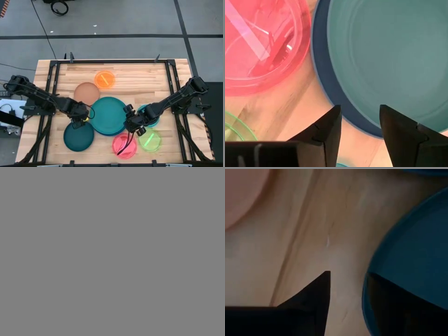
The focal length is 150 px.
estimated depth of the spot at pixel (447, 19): 21.3 cm.
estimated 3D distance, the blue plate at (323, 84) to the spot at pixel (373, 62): 7.5 cm.
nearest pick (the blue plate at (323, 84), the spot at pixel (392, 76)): The blue plate at (323, 84).
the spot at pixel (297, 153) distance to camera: 3.5 cm.
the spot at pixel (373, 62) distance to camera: 20.1 cm.
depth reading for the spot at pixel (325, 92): 17.8 cm.
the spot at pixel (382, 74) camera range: 20.4 cm.
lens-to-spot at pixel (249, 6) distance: 17.7 cm.
